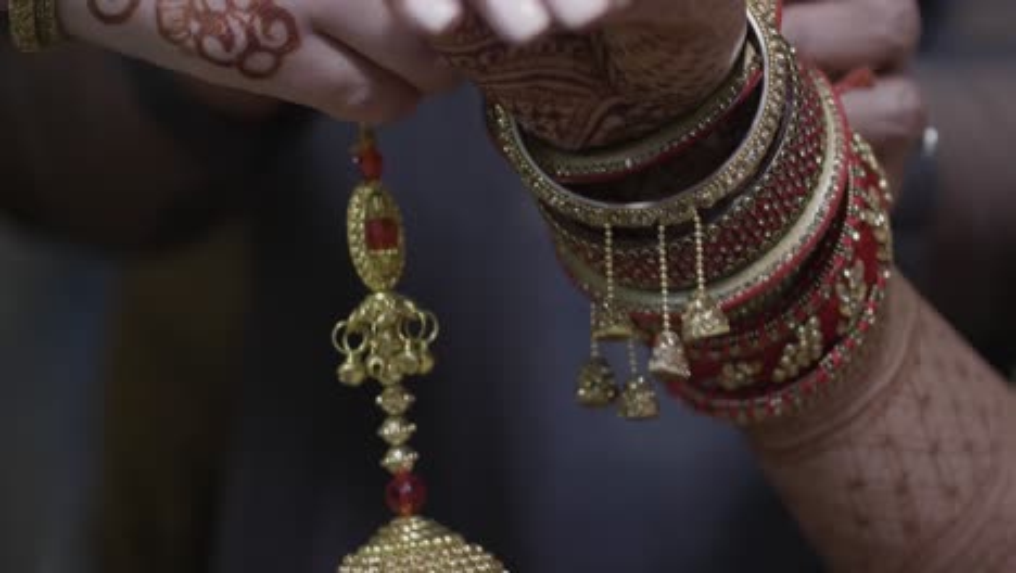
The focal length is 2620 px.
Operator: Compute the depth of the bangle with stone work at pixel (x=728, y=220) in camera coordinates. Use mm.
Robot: ~580 mm
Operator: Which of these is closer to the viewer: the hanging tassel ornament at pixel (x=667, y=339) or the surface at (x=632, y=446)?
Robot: the hanging tassel ornament at pixel (x=667, y=339)
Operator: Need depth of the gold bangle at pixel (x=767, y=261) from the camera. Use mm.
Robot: ~587 mm
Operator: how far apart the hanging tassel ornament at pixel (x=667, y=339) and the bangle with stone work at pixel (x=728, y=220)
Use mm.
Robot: ~30 mm
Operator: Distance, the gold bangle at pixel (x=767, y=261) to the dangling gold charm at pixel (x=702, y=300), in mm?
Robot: ~19 mm
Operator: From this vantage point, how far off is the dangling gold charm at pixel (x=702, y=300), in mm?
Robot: ~579 mm
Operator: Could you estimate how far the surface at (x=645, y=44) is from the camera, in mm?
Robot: ~545 mm
